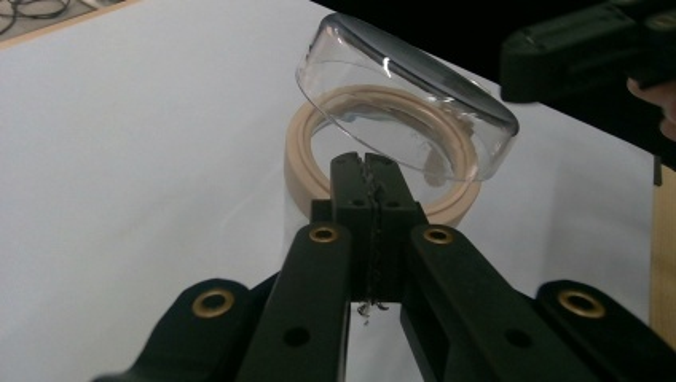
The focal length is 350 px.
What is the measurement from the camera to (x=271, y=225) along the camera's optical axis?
217mm

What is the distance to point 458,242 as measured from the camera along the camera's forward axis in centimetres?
7.4

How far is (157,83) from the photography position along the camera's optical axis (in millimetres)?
285

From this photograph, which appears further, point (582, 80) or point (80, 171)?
point (80, 171)

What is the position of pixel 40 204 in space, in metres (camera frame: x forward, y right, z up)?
(0.204, -0.177, -0.008)

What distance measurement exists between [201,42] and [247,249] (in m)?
0.23

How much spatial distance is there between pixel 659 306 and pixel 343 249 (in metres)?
0.26

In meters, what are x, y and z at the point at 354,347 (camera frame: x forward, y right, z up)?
(0.179, 0.009, -0.081)

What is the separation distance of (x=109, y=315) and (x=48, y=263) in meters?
0.05

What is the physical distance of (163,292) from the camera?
184mm

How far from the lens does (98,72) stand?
0.28 metres

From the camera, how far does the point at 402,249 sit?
0.08 metres

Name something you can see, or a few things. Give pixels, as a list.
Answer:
- glass [399, 112]
- beige ring [308, 150]

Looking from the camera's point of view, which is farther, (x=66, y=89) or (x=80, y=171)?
(x=66, y=89)

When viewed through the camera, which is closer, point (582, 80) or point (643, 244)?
point (582, 80)

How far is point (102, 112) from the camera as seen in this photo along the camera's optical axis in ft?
0.84

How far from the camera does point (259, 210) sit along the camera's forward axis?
223mm

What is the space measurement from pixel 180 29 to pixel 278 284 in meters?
0.36
